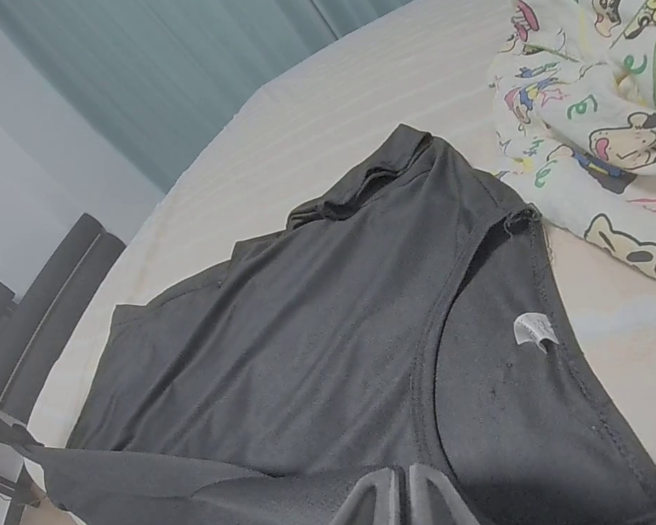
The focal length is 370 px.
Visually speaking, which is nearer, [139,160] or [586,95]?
[586,95]

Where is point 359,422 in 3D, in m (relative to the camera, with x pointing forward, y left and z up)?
(0.186, -0.015, -0.086)

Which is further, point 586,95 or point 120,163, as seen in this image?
point 120,163

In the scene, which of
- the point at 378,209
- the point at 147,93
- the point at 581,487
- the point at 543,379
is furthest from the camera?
the point at 147,93

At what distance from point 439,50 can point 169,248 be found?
564 millimetres

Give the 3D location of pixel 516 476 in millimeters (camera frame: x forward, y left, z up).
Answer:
(123, -75, -88)

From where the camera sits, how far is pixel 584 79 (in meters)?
0.172

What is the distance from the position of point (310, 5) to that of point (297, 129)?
116.3 centimetres

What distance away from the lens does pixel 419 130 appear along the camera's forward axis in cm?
37.0

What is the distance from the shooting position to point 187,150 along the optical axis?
2.238 m

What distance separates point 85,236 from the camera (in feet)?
6.802

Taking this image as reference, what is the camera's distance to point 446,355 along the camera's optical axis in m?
0.185

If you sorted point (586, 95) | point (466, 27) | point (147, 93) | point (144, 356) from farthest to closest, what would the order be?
point (147, 93)
point (466, 27)
point (144, 356)
point (586, 95)

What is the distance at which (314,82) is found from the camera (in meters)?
0.885

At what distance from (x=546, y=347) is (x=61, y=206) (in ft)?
8.355

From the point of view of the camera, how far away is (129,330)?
0.502 m

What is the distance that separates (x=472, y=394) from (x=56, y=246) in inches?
98.21

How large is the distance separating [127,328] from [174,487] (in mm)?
355

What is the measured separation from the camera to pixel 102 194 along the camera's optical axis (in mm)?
2192

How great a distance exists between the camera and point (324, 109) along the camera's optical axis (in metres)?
0.642

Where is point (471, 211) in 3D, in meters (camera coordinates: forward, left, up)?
(0.212, -0.087, 0.032)

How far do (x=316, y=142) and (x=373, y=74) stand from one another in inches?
8.14

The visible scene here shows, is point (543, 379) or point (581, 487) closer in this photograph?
point (581, 487)
